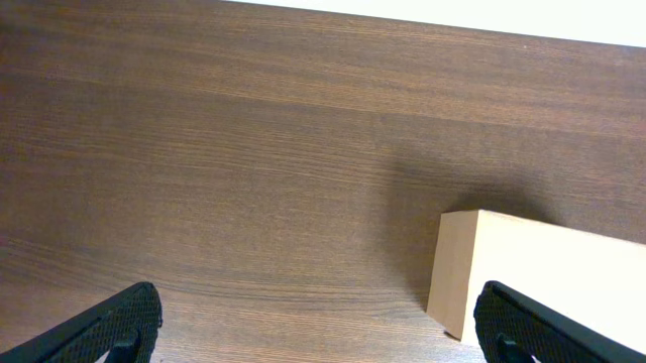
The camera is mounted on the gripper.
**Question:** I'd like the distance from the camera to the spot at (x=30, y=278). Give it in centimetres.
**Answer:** 40.8 cm

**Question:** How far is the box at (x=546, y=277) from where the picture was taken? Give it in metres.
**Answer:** 0.338 m

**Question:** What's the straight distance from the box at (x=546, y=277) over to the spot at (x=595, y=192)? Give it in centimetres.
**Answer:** 21.6 cm

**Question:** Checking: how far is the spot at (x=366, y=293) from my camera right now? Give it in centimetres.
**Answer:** 42.5 cm

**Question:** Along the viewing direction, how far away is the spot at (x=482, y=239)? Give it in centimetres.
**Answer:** 34.0 cm

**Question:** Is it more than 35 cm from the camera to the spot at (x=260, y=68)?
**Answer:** yes

